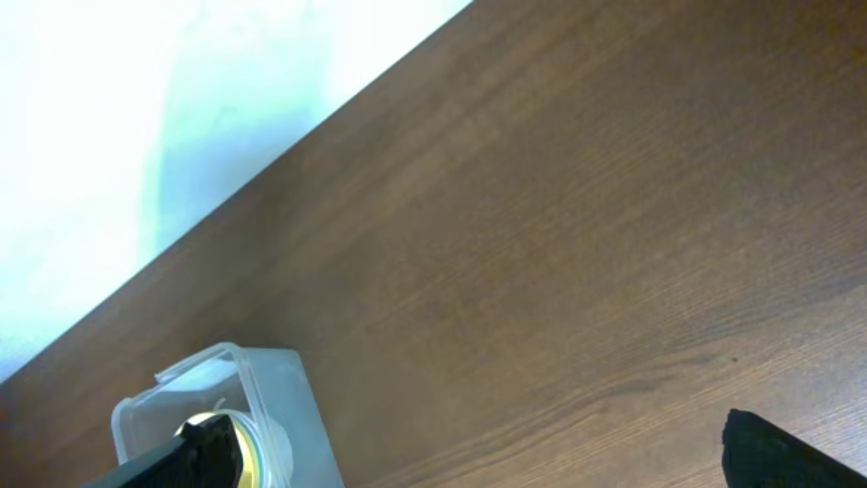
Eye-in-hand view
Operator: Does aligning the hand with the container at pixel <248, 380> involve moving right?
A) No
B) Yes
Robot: A
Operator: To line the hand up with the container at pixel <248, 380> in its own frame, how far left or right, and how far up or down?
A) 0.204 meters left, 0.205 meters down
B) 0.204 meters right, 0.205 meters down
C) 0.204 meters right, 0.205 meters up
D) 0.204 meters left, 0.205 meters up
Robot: A
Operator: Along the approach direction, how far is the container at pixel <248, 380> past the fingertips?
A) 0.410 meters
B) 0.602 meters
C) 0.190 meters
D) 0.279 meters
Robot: D
